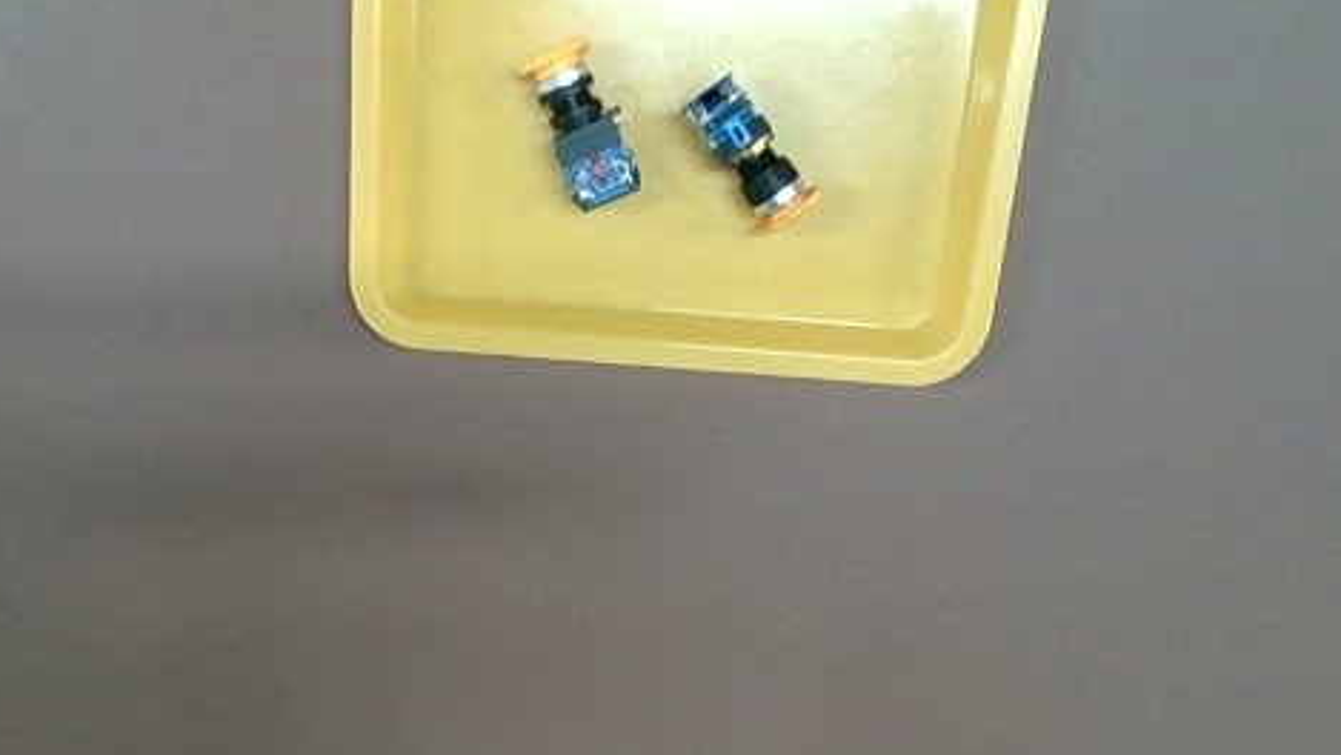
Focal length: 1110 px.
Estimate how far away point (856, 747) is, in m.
0.67
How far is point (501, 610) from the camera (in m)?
0.66
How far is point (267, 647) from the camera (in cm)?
67.5
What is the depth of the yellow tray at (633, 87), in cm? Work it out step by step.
Real size ≈ 33.0 cm
Opposite edges: (356, 72), (1024, 110)
Apparent size = √((1024 − 356)² + (110 − 72)²) = 669 px
Depth = focal length × real size ÷ apparent size = 1110 × 33.0 ÷ 669 = 54.8 cm
